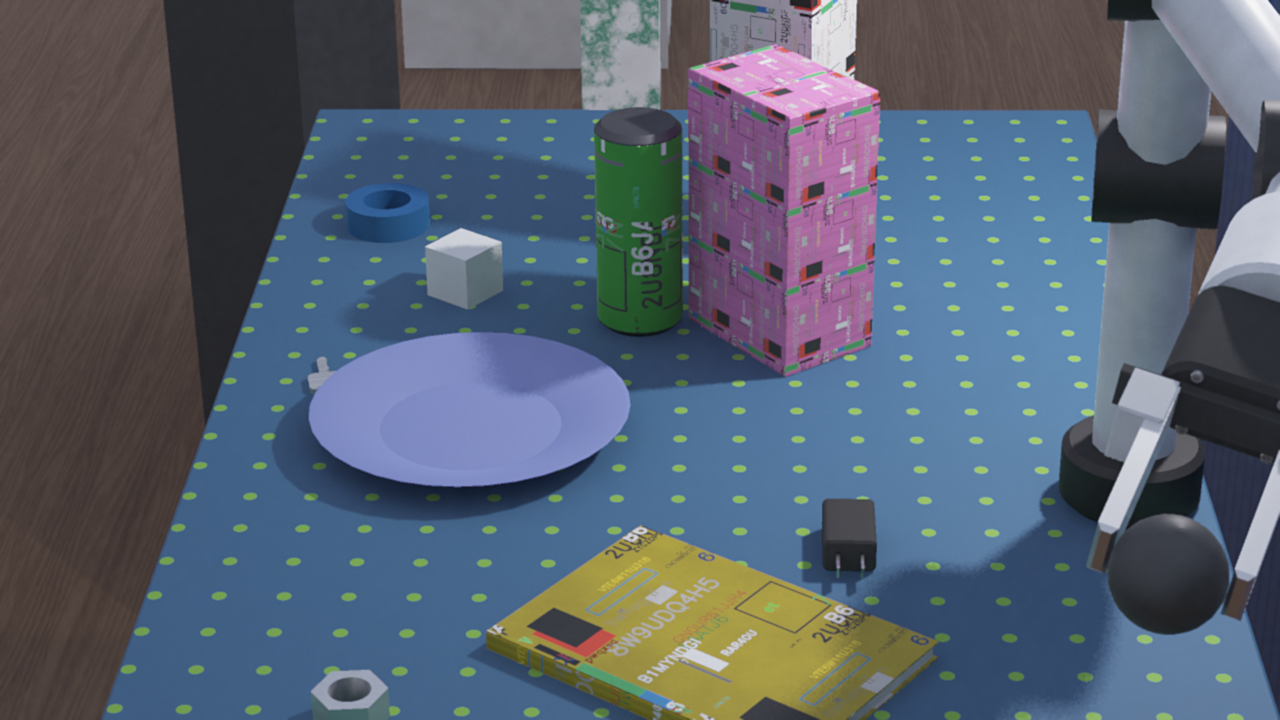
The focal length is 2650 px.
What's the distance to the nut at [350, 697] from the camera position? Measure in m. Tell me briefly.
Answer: It's 1.29 m away.
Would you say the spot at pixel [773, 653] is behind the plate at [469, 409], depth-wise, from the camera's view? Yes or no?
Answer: No
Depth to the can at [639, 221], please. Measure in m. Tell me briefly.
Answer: Roughly 1.60 m from the viewpoint.
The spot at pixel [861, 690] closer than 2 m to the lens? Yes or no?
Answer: Yes
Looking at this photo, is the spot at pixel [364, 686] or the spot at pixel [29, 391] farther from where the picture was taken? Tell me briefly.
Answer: The spot at pixel [29, 391], I'd say.
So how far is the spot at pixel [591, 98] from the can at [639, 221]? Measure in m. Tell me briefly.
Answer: Somewhere around 0.99 m.
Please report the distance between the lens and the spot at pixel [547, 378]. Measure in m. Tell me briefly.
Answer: It's roughly 1.57 m from the lens.
